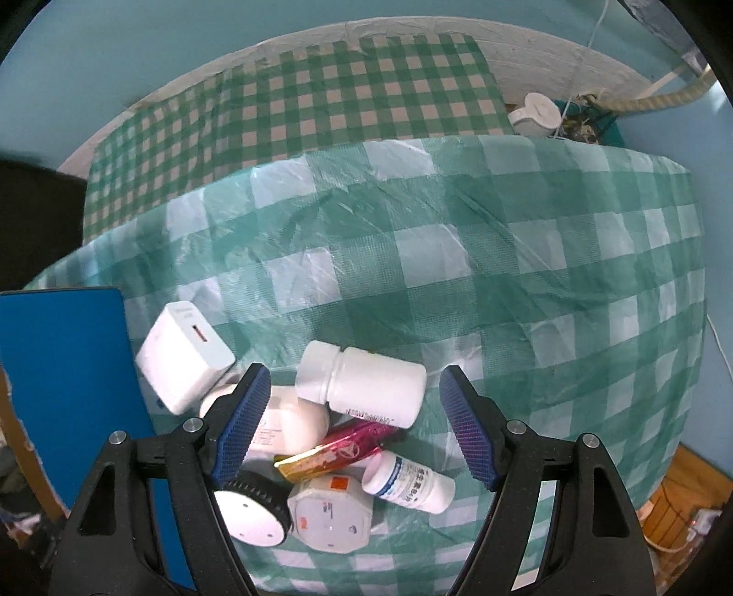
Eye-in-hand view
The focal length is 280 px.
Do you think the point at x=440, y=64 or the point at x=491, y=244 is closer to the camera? The point at x=491, y=244
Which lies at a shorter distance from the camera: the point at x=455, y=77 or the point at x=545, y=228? The point at x=545, y=228
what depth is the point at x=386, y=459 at 133 millimetres
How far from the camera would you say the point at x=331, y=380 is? 119 millimetres
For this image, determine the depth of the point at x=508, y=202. 134 millimetres
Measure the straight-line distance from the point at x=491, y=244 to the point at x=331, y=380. 106 millimetres
